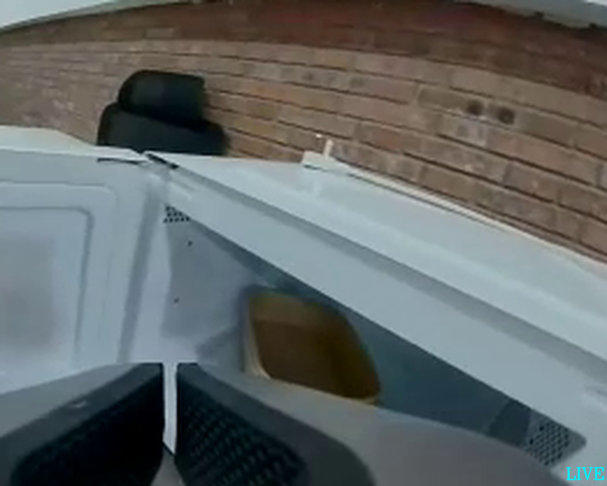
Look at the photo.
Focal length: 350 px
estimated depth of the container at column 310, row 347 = 16 in
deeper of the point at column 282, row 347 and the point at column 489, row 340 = The point at column 282, row 347
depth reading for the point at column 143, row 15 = 45 in
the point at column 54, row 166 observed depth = 7 in
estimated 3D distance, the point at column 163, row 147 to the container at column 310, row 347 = 34 in
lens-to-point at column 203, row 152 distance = 40 in
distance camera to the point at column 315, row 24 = 34 in
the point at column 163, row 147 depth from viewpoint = 41 in
